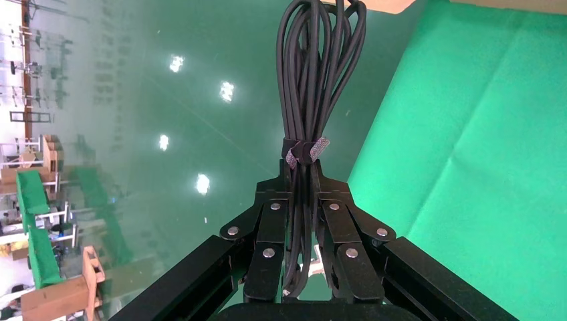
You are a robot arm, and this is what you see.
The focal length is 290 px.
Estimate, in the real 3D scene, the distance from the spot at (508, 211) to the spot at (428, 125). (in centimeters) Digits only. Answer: 13.6
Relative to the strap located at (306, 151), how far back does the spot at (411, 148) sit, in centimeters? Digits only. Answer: 24.8
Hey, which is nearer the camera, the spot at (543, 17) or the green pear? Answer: Not found
